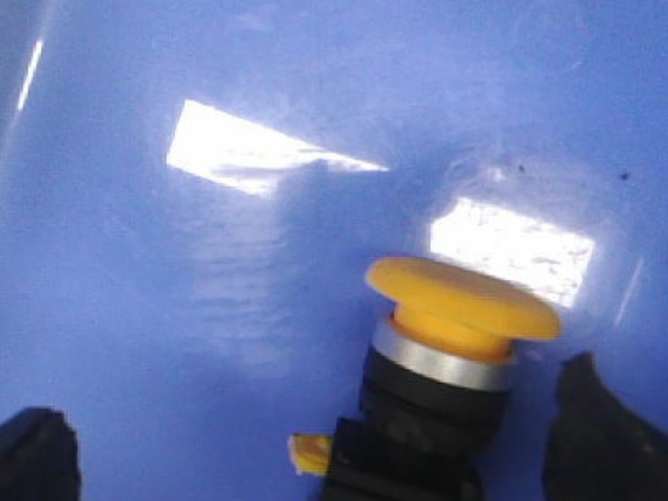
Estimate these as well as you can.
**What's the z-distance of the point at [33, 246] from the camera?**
Around 18.6 cm

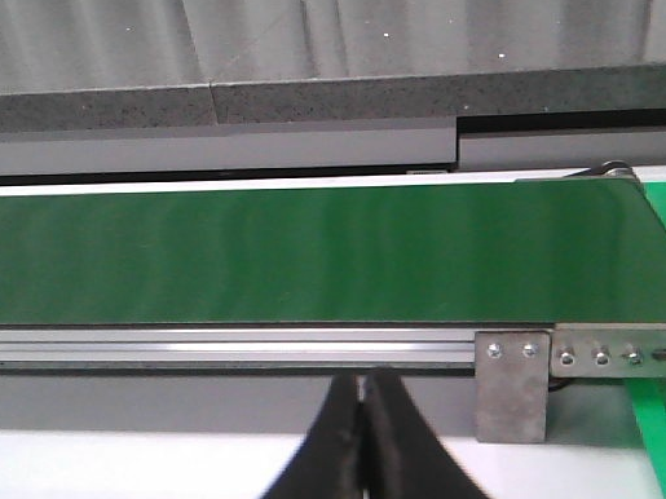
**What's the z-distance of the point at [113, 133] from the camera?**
Around 62.7 cm

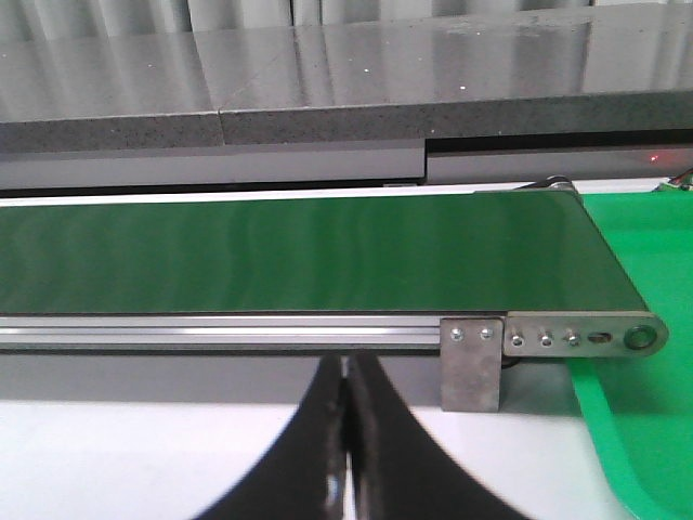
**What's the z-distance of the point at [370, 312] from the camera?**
Around 30.2 cm

